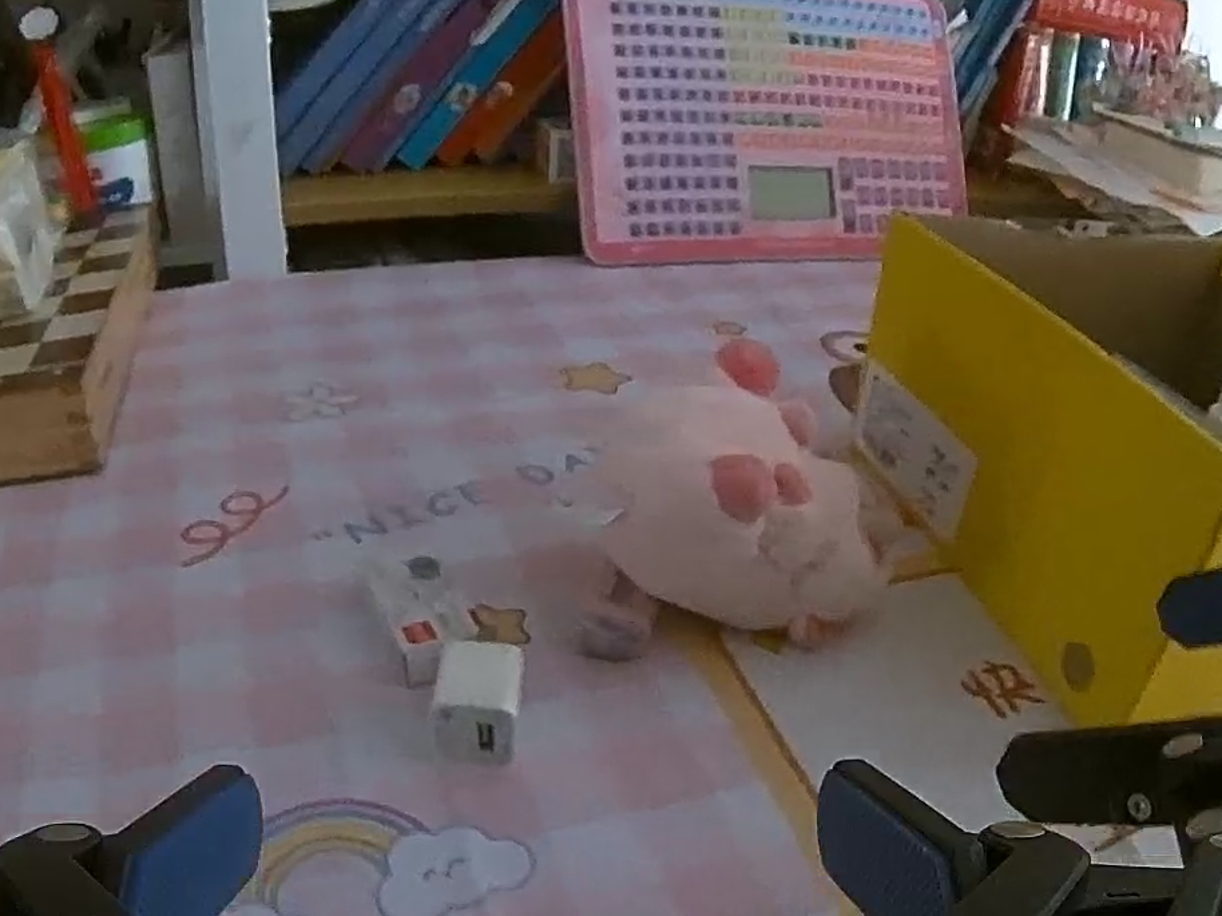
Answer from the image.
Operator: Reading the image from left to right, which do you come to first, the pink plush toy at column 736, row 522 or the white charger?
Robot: the white charger
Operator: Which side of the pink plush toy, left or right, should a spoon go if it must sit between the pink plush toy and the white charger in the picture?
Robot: left
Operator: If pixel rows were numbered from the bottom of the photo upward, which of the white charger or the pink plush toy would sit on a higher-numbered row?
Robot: the pink plush toy
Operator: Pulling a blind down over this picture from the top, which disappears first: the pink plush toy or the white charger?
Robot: the pink plush toy
